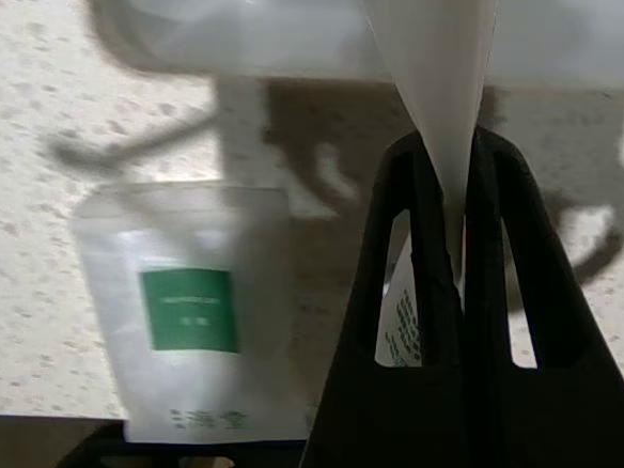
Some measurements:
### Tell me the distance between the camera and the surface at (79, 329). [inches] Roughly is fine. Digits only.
10

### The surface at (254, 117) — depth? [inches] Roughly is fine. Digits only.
8

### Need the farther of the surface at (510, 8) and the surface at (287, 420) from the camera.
surface at (287, 420)

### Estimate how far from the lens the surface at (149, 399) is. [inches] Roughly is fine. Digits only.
10

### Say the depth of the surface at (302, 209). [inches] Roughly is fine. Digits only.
9

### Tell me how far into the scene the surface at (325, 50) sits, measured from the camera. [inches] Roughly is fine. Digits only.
8

